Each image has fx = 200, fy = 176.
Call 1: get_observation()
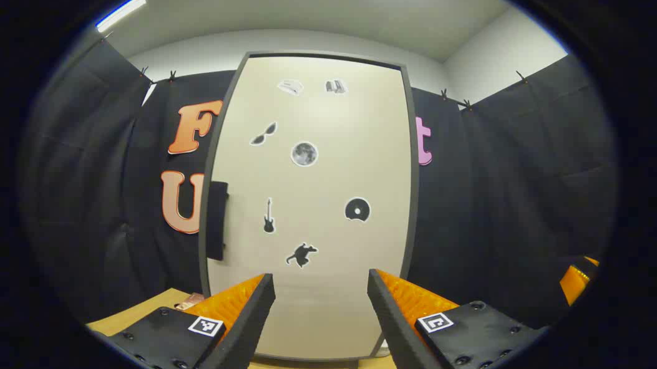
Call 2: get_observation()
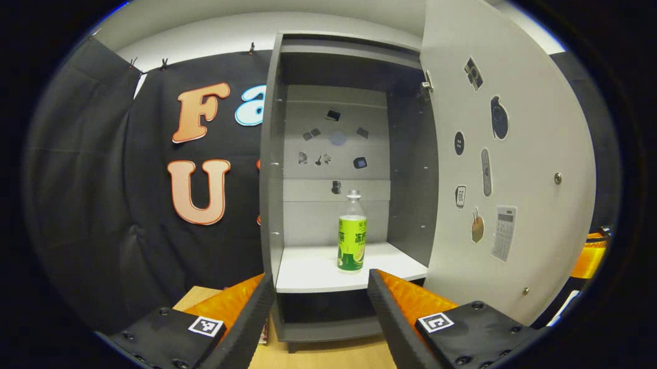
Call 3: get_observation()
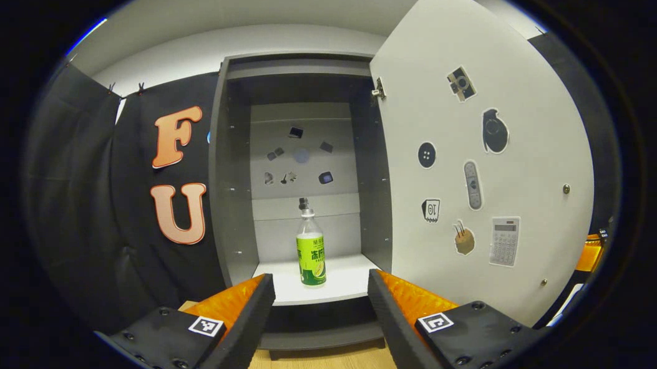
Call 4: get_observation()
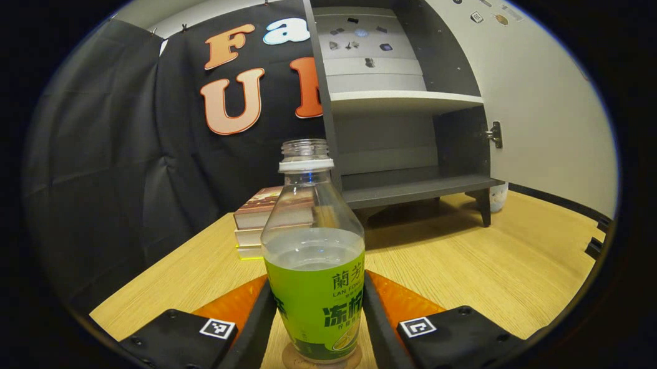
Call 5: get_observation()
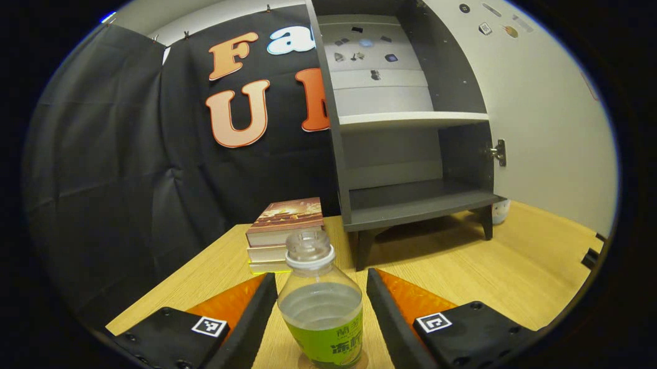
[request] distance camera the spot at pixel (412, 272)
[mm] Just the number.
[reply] 361
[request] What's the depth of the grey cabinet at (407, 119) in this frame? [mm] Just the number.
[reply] 340
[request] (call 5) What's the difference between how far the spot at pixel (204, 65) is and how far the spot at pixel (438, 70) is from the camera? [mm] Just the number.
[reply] 238
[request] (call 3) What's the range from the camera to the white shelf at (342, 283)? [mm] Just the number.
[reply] 431
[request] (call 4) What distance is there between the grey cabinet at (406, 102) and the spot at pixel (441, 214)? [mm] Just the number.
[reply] 373
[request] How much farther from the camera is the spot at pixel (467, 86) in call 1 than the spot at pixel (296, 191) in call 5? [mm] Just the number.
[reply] 648
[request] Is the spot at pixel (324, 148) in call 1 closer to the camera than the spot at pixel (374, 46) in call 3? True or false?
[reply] true
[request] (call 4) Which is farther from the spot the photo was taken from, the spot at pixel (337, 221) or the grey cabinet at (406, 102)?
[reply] grey cabinet at (406, 102)
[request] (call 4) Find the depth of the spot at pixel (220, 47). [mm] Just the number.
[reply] 671
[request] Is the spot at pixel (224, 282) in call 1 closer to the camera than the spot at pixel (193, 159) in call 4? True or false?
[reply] true
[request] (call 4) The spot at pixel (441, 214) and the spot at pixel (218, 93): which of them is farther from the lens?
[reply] spot at pixel (218, 93)
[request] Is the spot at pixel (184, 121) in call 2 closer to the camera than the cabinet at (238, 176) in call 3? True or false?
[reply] false
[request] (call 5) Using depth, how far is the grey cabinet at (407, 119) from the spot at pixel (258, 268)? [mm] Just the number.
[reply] 499
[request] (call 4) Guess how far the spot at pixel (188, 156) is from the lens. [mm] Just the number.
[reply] 801
